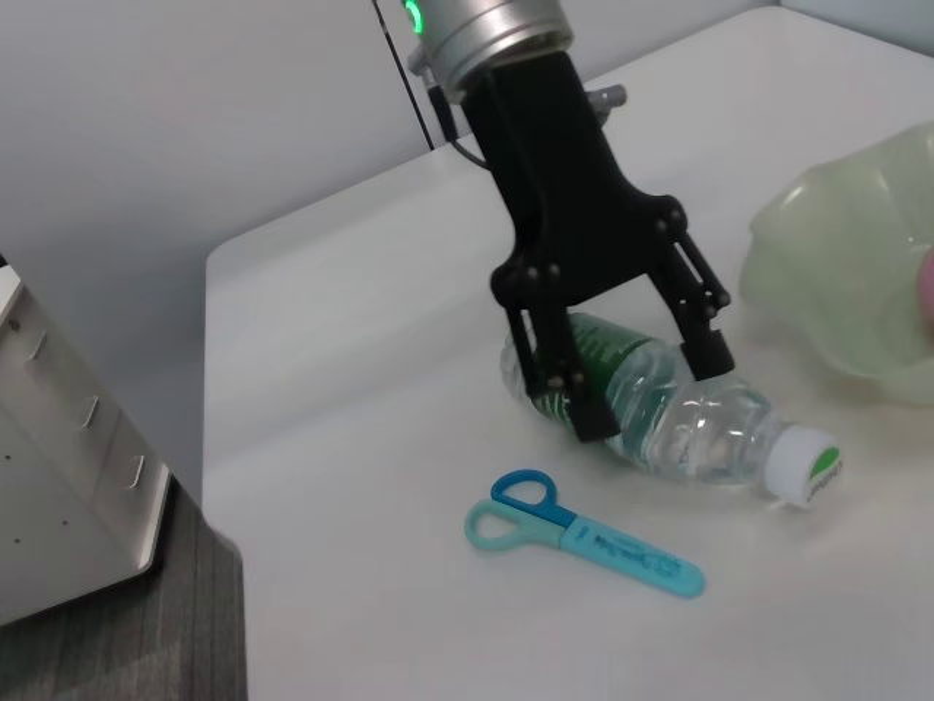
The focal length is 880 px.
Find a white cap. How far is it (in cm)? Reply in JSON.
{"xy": [803, 463], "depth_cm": 36.2}
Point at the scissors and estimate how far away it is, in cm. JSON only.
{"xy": [543, 522], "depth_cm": 42.3}
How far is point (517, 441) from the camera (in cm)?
48.4
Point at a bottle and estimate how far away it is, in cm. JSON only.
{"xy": [715, 431], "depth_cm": 38.2}
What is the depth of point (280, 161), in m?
0.831
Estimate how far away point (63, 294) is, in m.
0.838
